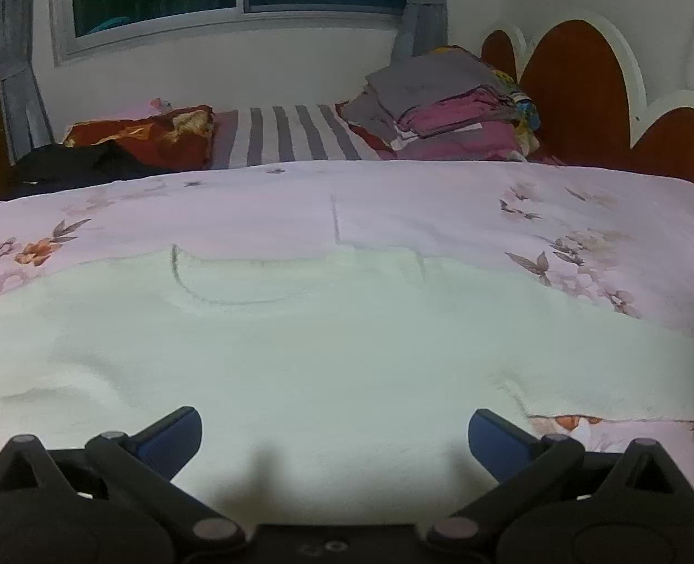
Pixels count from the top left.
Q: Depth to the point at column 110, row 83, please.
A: Approximately 1.49 meters.
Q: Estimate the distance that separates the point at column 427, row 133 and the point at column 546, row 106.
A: Approximately 0.53 meters.
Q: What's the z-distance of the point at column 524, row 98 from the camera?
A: Approximately 1.29 meters.
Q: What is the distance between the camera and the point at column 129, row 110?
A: Approximately 1.56 meters.
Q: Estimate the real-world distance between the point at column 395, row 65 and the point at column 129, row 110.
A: Approximately 1.20 meters.
